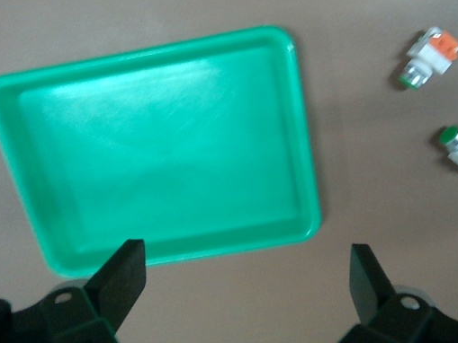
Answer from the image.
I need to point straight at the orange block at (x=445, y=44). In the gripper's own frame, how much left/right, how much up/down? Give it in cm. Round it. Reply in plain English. To line the gripper up with the orange block at (x=445, y=44) in its own frame, it should move 19cm right and 13cm up.
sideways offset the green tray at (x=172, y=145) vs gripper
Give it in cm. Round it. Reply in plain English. The lateral offset of the green tray at (x=172, y=145) from the gripper fingertips is 10cm left.
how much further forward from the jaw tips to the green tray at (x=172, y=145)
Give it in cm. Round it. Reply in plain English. The forward distance from the fingertips along the tool axis to the green tray at (x=172, y=145) is 25cm.
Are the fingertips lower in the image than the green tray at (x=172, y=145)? Yes.
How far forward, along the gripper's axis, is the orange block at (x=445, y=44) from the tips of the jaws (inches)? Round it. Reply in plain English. The fingertips would draw even with the orange block at (x=445, y=44) after a forward move of 8in.
